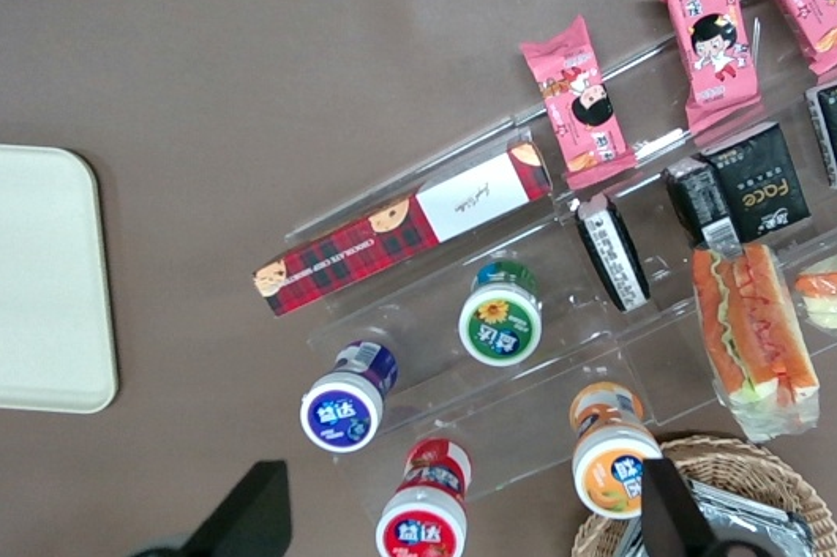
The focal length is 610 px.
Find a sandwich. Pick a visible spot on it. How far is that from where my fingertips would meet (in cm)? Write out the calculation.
Where the fingertips would meet: at (471, 465), depth ≈ 15.5 cm
Sandwich: at (752, 335), depth ≈ 34.1 cm
Ahead = object depth - fingertip depth = 34.1 - 15.5 = 18.6 cm
Right of the fingertips ≈ 14.6 cm
Down from the fingertips ≈ -0.9 cm
Total distance = √(ahead² + right² + down²) = √(18.6² + 14.6² + (-0.9)²) = 23.7 cm
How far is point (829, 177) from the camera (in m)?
0.450
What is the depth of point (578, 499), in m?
0.629
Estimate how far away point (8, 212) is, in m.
0.572
